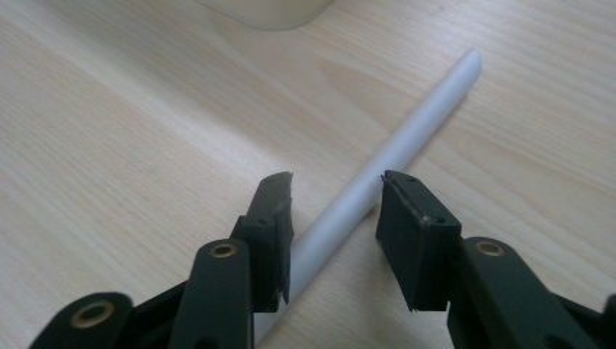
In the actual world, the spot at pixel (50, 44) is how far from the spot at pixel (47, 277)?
11.2 centimeters.
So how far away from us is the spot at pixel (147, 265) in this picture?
10.8 centimeters.
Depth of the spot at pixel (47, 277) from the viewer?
10.7 centimeters.
